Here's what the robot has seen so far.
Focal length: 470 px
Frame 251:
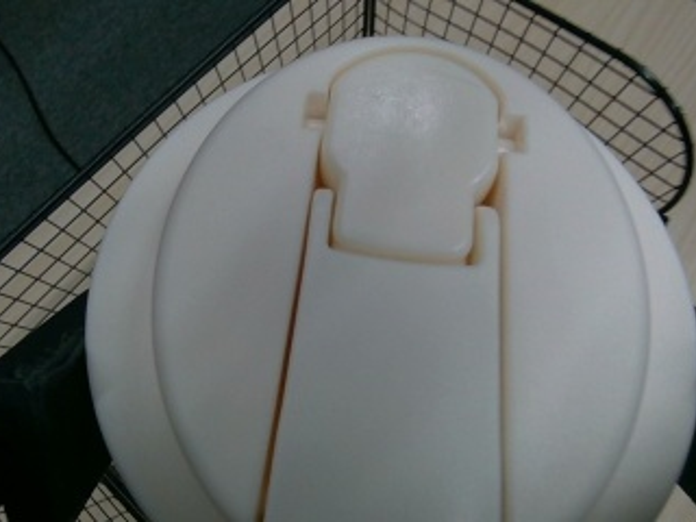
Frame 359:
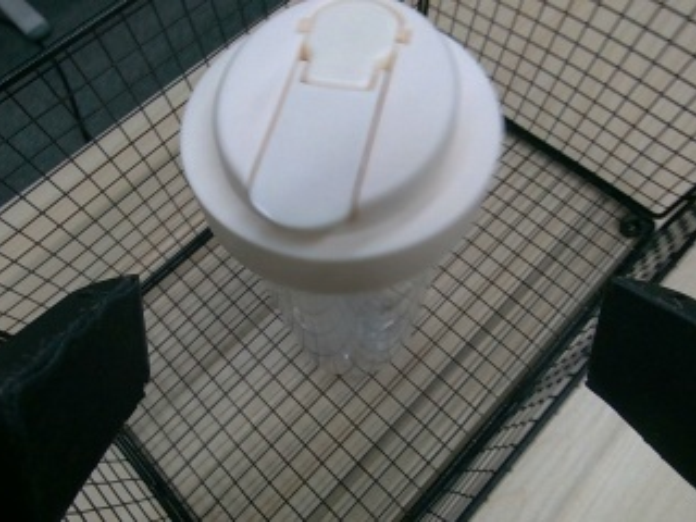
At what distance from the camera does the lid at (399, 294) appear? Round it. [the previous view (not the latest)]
The distance from the camera to the lid at (399, 294) is 6 cm.

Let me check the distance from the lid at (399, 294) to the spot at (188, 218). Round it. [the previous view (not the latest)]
The vector from the lid at (399, 294) to the spot at (188, 218) has a length of 3 cm.

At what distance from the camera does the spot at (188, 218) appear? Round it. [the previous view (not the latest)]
The camera sees the spot at (188, 218) at a depth of 6 cm.

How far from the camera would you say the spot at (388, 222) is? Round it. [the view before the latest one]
The depth of the spot at (388, 222) is 6 cm.

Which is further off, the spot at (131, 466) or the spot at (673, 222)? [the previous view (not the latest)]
Of the spot at (131, 466) and the spot at (673, 222), the one sitting further away is the spot at (673, 222).

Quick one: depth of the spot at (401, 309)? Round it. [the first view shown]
From the lens, the spot at (401, 309) is about 6 cm away.

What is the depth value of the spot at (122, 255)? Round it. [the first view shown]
The camera is separated from the spot at (122, 255) by 7 cm.

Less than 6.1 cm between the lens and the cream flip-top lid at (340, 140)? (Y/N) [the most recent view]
N

